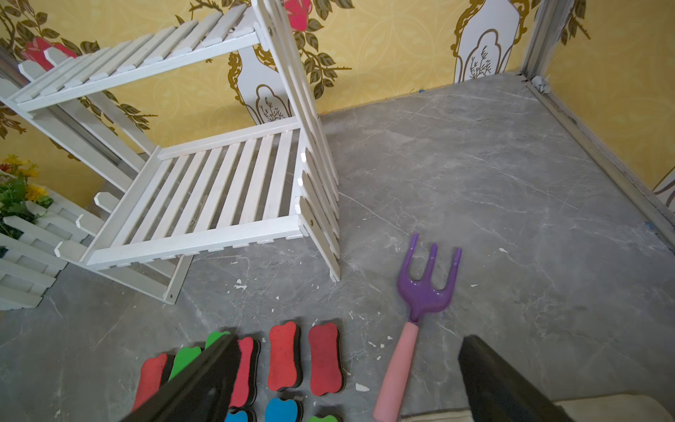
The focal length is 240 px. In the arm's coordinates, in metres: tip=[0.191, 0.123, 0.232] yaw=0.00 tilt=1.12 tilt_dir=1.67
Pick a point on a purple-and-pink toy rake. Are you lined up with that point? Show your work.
Purple-and-pink toy rake: at (425, 292)
Spot straight below the gripper: (386, 384)
Gap right in the picture: about 0.060 m
Gap up in the picture: about 0.095 m
Picture right, in the arm's axes = (cos(yaw), sin(yaw)) = (cos(0.00), sin(0.00)) = (1.000, 0.000)
Picture up, in the arm's axes = (-sin(yaw), cos(yaw)) = (0.000, 1.000)
Move = gap right * picture right + gap up * picture up = 0.060 * (1.000, 0.000) + 0.095 * (0.000, 1.000) = (0.060, 0.095) m
New position = tip + move = (0.191, 0.123) + (0.060, 0.095) = (0.251, 0.218) m
Distance to move = sqrt(0.060^2 + 0.095^2) = 0.112 m
Lined up (within 0.02 m)? 0.112 >= 0.02, so no
